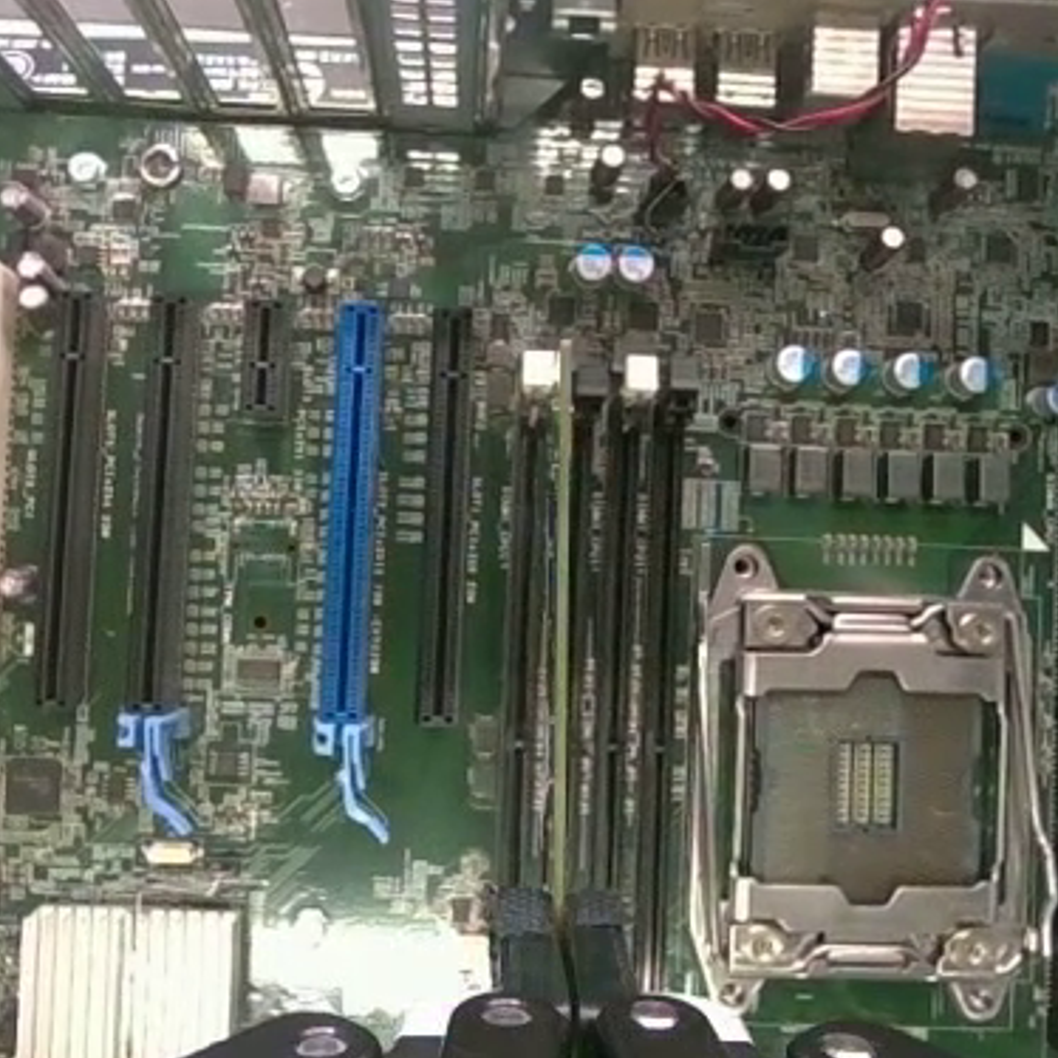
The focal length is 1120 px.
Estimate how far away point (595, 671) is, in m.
0.25
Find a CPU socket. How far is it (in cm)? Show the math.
Position in the image: (864, 807)
Edge pixels: (864, 977), (882, 596)
Size in pixels = sqrt((882 - 864)^2 + (977 - 596)^2) = 381 px
Physical size: about 8.3 cm
Distance from the camera = focal length * physical size / size in pixels = 1120 * 8.3 / 381 = 24.4 cm
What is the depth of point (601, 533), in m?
0.25
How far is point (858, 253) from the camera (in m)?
0.26
